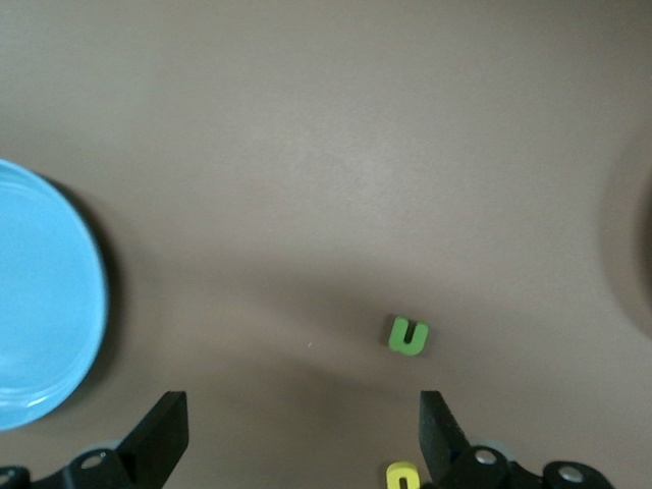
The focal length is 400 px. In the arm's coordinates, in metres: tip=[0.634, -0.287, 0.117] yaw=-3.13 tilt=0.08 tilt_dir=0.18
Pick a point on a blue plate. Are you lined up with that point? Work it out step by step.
Blue plate: pixel (53, 282)
Going straight down, the gripper lands at: (328, 317)
Gap right in the image ≈ -0.207 m
Gap up in the image ≈ 0.026 m
Image right, in the arm's axes = (cos(yaw), sin(yaw)) = (cos(-3.13), sin(-3.13)) = (-1.000, -0.012)
Image up, in the arm's axes = (-sin(yaw), cos(yaw)) = (0.012, -1.000)
Move = gap right · image right + gap up · image up = -0.207 · (-1.000, -0.012) + 0.026 · (0.012, -1.000) = (0.207, -0.024) m
New position = tip + move = (0.634, -0.287) + (0.207, -0.024) = (0.841, -0.311) m
Length of the move = √(0.207² + (-0.024)²) = 0.208 m
Lined up (within 0.02 m)? 0.208 ≥ 0.02, so no
